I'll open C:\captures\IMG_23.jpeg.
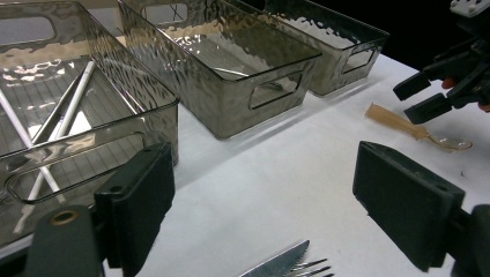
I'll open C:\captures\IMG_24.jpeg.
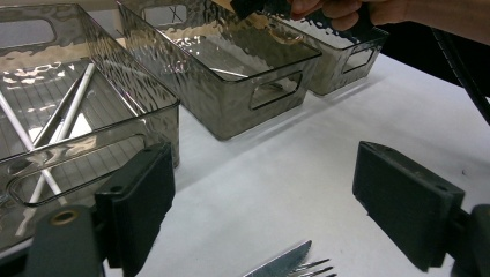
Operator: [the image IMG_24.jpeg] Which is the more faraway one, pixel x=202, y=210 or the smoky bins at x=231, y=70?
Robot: The smoky bins at x=231, y=70
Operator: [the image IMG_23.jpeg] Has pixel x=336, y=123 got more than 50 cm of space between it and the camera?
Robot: Nope
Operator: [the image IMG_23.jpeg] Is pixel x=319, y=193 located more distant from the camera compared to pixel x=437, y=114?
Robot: Nope
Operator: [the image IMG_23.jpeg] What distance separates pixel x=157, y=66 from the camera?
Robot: 33.1 cm
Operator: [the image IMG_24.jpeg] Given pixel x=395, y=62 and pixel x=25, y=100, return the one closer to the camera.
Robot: Pixel x=25, y=100
